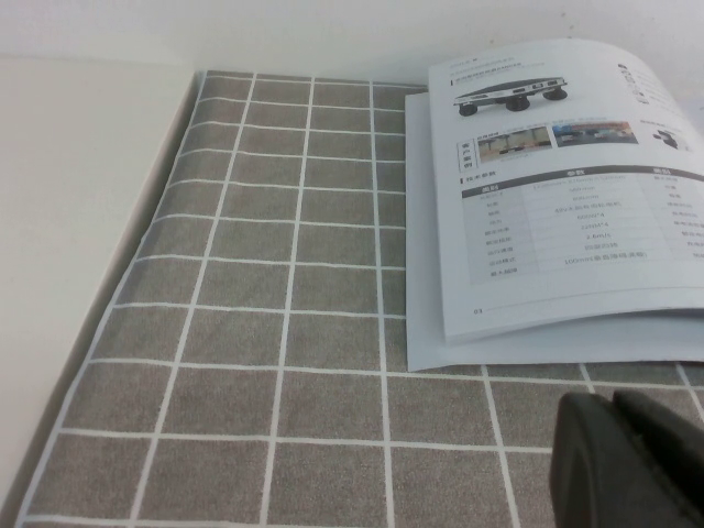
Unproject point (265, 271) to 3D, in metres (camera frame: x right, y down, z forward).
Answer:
(-0.046, -0.001, 0.370)

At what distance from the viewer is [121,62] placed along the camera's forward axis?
57.1 centimetres

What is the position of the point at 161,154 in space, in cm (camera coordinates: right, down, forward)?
(-12.9, -8.2, 46.3)

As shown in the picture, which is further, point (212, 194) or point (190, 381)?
point (212, 194)

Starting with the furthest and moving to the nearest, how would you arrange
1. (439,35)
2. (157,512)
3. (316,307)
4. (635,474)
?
(439,35) > (316,307) > (157,512) > (635,474)

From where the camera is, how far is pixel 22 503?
0.257 m

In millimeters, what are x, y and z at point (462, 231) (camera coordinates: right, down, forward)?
(63, -23, 367)

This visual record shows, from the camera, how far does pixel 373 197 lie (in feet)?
1.424

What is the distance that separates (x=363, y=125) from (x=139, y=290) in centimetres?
23.3

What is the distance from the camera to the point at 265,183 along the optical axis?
44.0 cm

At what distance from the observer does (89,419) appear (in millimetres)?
288

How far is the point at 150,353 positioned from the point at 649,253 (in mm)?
242

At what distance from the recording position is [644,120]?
41.1 centimetres

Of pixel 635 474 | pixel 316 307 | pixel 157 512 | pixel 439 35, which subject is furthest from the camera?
pixel 439 35

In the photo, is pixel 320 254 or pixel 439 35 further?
pixel 439 35

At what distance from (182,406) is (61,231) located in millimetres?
155

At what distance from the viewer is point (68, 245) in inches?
14.91

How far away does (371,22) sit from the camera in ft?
1.782

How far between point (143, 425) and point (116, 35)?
0.393 meters

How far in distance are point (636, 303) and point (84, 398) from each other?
9.76 inches

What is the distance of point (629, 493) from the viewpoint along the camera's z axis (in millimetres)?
78

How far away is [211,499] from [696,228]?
0.853ft

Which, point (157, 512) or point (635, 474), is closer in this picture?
point (635, 474)
